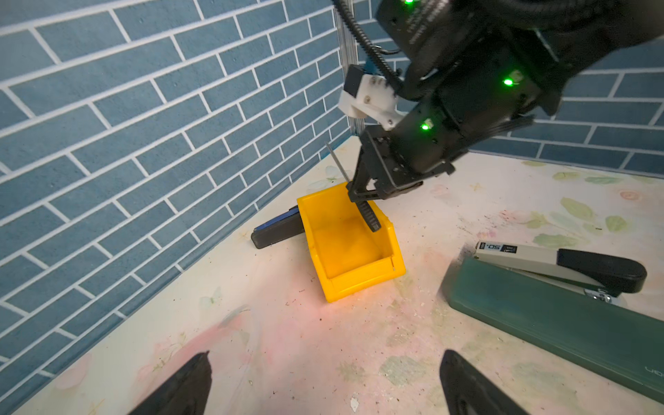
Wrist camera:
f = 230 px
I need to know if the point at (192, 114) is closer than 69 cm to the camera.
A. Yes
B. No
A
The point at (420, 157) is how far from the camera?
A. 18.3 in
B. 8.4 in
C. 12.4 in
B
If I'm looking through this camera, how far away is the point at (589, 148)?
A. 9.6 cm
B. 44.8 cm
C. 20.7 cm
B
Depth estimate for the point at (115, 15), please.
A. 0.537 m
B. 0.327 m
B
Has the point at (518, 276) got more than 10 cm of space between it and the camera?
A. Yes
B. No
A
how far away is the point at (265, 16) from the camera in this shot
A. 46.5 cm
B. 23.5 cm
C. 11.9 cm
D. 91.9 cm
A
